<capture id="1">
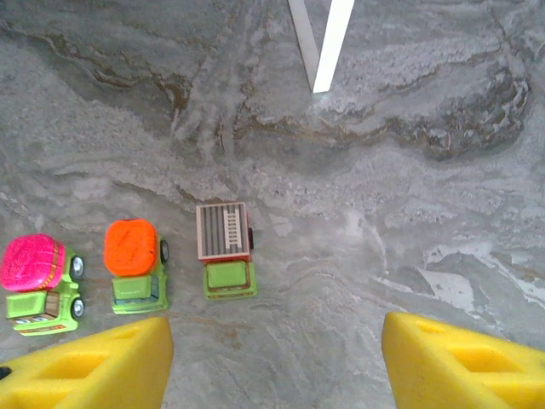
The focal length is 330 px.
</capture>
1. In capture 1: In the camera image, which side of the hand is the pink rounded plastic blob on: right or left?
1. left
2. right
1
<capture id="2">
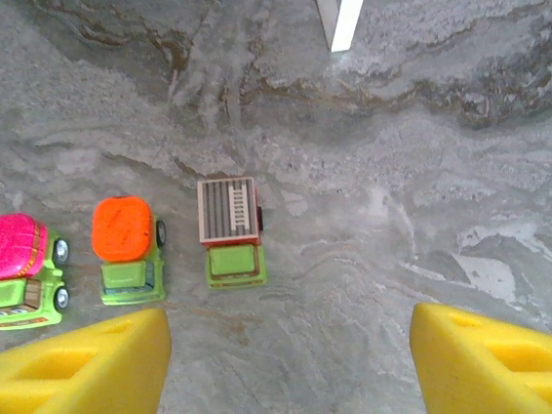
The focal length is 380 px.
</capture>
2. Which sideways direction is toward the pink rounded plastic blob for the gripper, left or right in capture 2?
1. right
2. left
2
